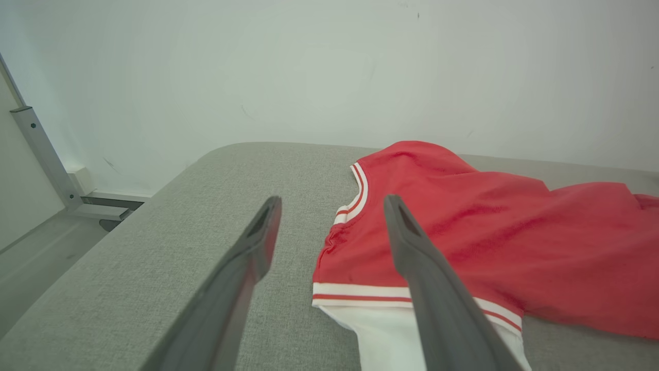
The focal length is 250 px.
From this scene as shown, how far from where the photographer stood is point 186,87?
2.083 ft

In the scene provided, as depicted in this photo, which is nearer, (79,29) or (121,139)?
(79,29)

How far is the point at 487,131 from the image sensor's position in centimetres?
62.7

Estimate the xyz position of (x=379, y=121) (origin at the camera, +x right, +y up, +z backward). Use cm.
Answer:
(12.7, 14.6, -63.5)

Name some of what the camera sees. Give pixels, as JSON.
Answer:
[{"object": "slanted metal bar", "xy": [44, 154]}]

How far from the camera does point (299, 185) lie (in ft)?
1.17

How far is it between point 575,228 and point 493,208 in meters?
0.08

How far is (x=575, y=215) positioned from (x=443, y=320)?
0.32m

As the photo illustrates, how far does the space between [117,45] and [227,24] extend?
0.984 ft

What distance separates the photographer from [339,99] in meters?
0.62

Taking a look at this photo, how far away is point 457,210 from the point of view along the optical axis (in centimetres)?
26.4

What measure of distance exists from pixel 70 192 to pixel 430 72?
3.498ft

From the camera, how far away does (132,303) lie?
8.38 inches

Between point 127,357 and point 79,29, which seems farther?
point 79,29

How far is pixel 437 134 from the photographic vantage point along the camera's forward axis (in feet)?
2.10

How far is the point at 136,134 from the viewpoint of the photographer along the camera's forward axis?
2.335 ft

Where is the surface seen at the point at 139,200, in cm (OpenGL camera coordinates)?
(-62.1, -6.6, -81.2)

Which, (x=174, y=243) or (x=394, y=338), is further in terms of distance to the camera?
(x=174, y=243)
